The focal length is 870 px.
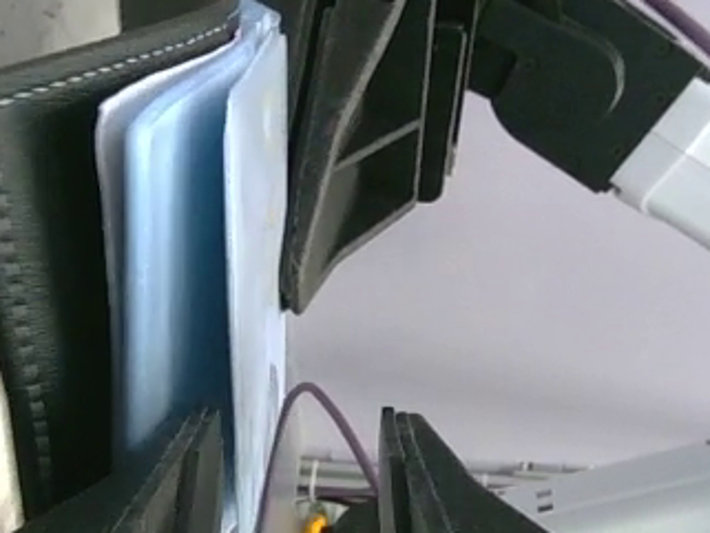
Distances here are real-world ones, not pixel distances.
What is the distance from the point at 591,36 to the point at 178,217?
0.214 meters

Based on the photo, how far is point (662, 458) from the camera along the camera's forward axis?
42.9cm

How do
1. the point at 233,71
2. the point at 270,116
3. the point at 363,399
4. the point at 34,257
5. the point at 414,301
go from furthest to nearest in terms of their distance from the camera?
the point at 363,399 > the point at 414,301 > the point at 270,116 > the point at 233,71 > the point at 34,257

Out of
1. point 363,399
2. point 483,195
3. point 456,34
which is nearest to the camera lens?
point 456,34

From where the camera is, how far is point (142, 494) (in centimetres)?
10.0

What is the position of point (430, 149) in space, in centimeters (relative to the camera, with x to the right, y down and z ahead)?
(2.2, -3.4, 25.5)

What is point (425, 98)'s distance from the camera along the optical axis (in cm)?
24.6

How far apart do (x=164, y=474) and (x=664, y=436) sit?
769 mm

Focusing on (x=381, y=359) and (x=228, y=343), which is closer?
(x=228, y=343)

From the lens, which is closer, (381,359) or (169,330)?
(169,330)

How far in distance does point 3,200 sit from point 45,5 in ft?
0.698

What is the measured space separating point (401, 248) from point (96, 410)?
589mm

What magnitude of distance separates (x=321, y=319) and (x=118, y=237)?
2.132ft

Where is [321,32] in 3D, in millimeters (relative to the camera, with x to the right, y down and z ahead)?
(-8, -56, 211)

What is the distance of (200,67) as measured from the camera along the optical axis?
13.0cm

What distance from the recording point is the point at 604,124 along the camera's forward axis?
313 mm

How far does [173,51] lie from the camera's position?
0.418 feet

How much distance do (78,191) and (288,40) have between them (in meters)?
0.108

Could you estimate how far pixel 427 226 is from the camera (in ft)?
2.267

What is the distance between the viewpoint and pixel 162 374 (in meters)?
0.124

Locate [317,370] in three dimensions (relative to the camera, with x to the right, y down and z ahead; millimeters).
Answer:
(-35, 97, 798)

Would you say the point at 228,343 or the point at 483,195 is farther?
the point at 483,195

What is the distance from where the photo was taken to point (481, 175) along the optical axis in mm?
661
